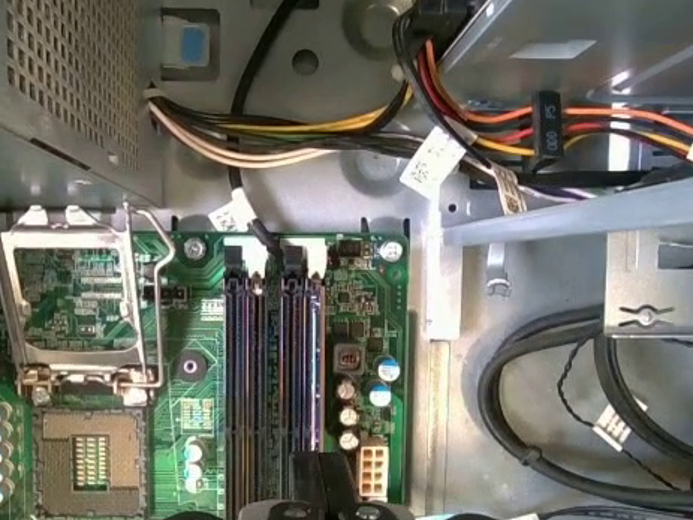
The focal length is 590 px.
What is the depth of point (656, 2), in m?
0.128
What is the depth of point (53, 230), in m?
0.190
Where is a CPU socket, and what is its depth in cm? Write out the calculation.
Location: (90, 460)
Edges: (38, 463), (144, 463)
Apparent size = 144 - 38 = 106 px
True size ≈ 4.0 cm
Depth = focal length · true size / apparent size = 590 · 4.0 / 106 = 22.3 cm
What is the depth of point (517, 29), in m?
0.144
